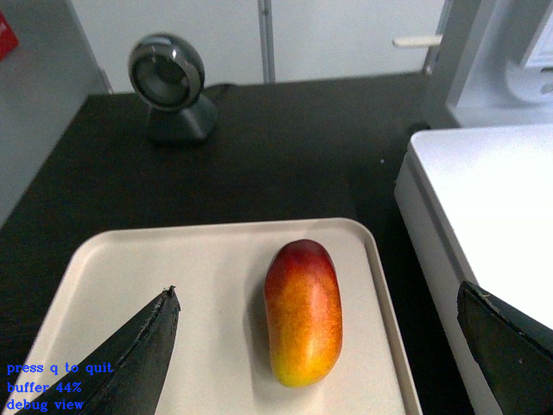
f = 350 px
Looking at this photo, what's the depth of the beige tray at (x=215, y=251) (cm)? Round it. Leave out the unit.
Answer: 35
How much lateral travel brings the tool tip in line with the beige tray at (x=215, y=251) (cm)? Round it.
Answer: left: 8
